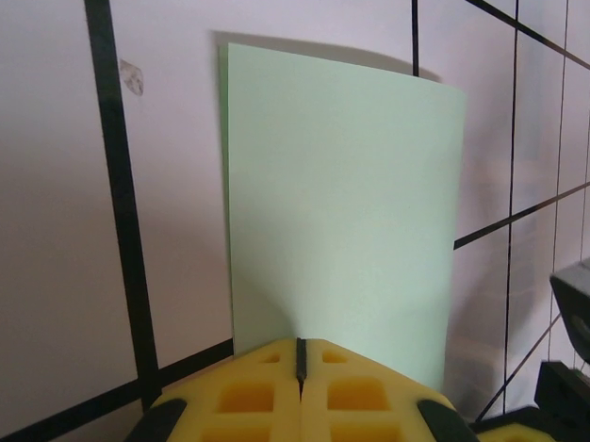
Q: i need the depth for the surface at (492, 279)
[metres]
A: Approximately 0.189 m.
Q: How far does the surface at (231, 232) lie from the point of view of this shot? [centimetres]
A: Approximately 7.9 cm.
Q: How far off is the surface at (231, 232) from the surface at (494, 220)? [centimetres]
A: Approximately 15.4 cm.
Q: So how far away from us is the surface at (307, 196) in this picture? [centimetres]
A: Approximately 9.3 cm.
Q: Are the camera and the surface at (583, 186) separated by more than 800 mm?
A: Nope.
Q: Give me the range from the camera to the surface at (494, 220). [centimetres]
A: Approximately 18.4 cm.
